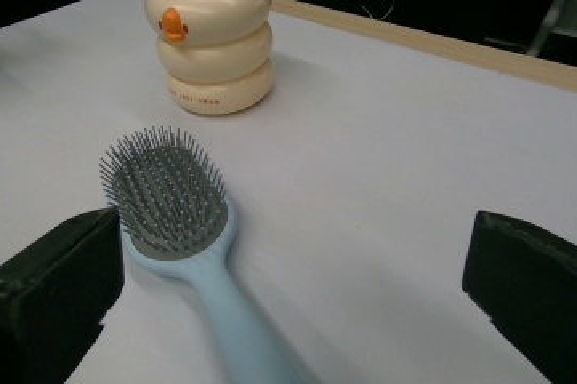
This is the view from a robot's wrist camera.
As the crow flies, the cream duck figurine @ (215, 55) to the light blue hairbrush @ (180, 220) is 14 cm.
